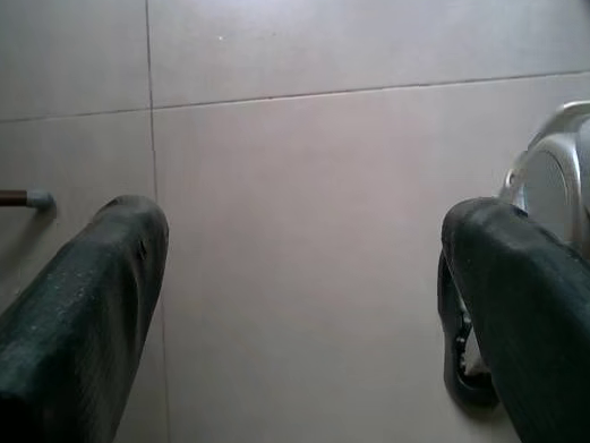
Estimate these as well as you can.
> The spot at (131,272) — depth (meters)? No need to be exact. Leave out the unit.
0.08
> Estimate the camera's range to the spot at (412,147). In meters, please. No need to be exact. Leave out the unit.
0.55
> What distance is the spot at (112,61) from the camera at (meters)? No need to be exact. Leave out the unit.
0.60
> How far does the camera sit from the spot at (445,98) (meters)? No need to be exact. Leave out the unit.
0.54
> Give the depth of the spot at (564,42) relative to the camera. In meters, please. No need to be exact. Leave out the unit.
0.52
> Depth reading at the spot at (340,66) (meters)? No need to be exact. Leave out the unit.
0.56
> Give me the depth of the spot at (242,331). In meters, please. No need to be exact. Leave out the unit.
0.59
